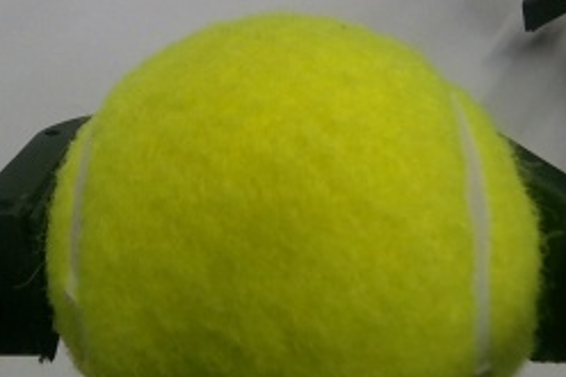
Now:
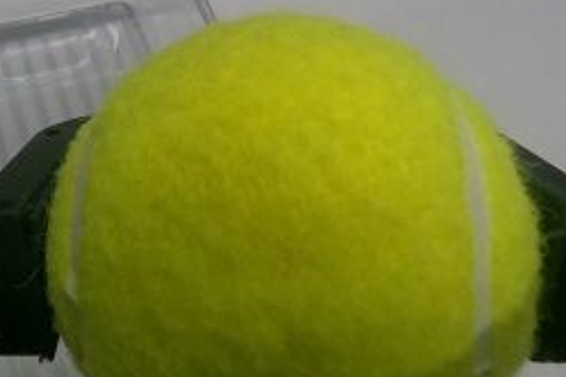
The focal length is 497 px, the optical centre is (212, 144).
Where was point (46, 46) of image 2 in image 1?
out of view
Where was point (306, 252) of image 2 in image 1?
moved
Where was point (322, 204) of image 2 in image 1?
moved
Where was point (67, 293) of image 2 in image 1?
on the gripper
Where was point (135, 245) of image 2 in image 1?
moved
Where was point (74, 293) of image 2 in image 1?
on the gripper
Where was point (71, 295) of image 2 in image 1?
on the gripper
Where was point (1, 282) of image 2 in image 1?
on the gripper
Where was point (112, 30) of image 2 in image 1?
out of view
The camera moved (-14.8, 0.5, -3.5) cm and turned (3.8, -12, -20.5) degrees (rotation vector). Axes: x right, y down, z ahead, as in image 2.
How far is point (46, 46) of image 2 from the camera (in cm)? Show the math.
In image 1: out of view, so can't triangulate
Estimated depth ≈ 24.6 cm
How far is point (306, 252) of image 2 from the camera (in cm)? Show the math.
In image 1: it moved, so can't triangulate
Estimated depth ≈ 5.2 cm
